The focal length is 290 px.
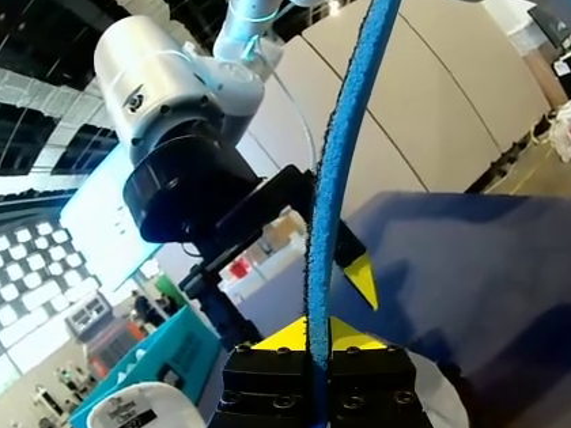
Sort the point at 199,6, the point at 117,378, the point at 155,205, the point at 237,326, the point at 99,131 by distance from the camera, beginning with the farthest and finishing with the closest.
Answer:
the point at 99,131 > the point at 199,6 > the point at 117,378 > the point at 237,326 > the point at 155,205

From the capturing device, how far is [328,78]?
1.985 m

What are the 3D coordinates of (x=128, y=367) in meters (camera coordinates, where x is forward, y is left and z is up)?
(0.628, 0.448, -0.420)

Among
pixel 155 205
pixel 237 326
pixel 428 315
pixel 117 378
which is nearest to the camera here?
pixel 155 205

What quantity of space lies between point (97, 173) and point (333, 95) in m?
1.727

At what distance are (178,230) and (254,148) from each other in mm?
2117

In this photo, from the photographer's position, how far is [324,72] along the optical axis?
1.980m

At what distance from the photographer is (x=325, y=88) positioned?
6.590 ft

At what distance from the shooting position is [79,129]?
171.77 inches

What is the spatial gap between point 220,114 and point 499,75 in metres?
2.683

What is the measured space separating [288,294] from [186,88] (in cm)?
59.7

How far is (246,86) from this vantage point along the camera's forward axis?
325mm

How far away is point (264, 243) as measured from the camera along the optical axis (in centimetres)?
184.3

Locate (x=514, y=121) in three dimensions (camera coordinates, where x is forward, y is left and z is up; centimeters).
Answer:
(184.8, -199.9, 82.7)

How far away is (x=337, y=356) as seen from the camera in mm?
78

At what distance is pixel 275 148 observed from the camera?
7.192ft

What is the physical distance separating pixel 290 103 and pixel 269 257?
115.0 cm

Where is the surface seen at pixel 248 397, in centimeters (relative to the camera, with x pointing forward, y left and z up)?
(6.4, 1.1, -4.8)

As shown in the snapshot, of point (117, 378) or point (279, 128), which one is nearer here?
point (117, 378)

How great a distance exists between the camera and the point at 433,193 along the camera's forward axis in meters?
0.575

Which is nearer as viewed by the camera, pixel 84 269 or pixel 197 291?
pixel 197 291

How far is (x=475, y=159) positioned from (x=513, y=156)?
15.68 inches
